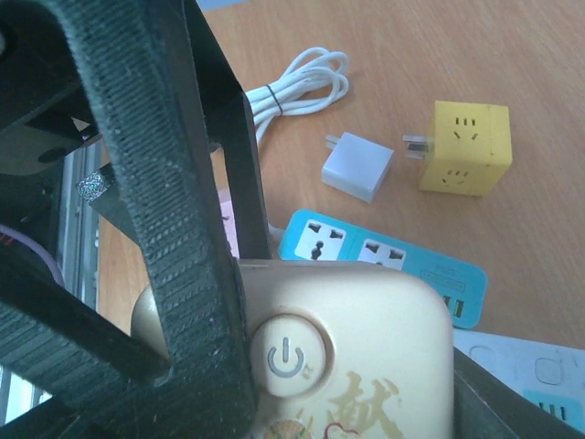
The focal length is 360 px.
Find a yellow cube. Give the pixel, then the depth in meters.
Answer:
(466,146), 0.282 meters

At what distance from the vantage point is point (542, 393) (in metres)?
0.232

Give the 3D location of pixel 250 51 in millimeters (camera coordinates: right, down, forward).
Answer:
(-48, -202, 437)

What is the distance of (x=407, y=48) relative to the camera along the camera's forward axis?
0.412 metres

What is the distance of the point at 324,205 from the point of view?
0.339 meters

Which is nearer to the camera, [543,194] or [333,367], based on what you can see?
[333,367]

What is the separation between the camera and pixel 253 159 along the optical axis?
0.122 m

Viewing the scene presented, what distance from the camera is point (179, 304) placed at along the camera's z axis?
5.2 cm

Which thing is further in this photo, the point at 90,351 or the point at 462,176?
the point at 462,176

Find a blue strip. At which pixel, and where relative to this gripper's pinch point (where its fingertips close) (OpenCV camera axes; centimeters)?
(384, 251), offset (7.4, -0.6, 18.8)

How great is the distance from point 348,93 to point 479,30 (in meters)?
0.177

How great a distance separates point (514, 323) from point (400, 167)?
0.535 ft

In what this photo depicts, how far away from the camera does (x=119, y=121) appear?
0.044m

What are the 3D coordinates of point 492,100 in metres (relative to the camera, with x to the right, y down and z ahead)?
(0.210, -0.121, 0.370)

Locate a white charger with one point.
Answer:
(359, 167)

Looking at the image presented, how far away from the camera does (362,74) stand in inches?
15.87

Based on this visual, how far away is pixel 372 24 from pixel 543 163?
252mm

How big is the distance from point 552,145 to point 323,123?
222 mm

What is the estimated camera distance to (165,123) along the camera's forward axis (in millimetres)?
46
